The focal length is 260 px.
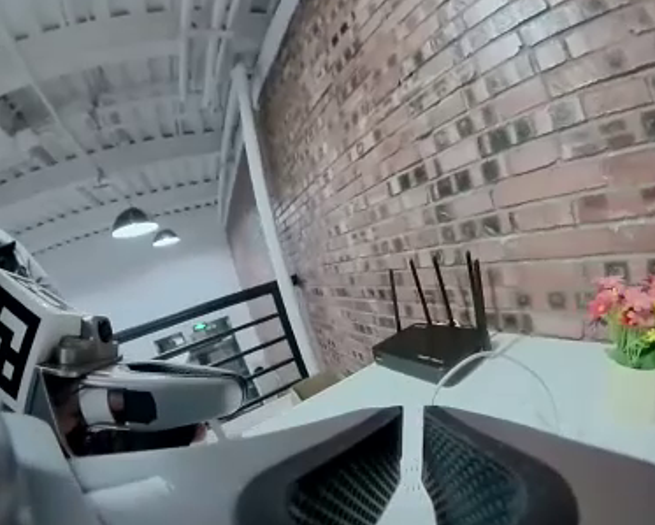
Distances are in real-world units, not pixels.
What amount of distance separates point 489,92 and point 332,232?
89.4 centimetres

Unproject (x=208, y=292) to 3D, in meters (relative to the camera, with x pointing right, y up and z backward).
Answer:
(-2.010, -0.473, -4.545)

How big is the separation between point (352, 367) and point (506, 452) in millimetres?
1559

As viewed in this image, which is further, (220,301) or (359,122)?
(220,301)

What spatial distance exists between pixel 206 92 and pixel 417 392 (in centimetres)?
242.2

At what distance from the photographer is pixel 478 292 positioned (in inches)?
17.49

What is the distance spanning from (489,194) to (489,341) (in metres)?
0.322

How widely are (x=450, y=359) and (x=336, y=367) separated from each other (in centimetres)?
145.4

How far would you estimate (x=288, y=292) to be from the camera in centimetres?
171.9

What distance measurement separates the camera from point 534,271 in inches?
16.88

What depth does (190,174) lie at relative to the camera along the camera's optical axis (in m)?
4.011

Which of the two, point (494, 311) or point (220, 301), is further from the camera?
point (220, 301)

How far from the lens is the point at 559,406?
24.7 centimetres

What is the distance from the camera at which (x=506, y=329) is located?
51.9 cm

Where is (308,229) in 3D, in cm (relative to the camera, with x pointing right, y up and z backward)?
(-10.9, 18.4, -151.7)

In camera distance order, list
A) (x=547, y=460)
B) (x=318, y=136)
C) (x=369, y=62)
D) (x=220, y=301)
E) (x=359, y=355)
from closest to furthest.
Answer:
(x=547, y=460) < (x=369, y=62) < (x=318, y=136) < (x=359, y=355) < (x=220, y=301)

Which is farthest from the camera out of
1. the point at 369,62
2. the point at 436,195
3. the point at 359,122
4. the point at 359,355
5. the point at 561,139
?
the point at 359,355

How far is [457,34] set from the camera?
45.1cm

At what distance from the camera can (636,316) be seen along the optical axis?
0.148 meters

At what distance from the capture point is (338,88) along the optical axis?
36.85 inches

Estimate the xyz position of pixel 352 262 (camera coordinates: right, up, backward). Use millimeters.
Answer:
(103, 1, -1152)

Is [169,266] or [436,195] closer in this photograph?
[436,195]

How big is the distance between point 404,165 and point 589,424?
729mm
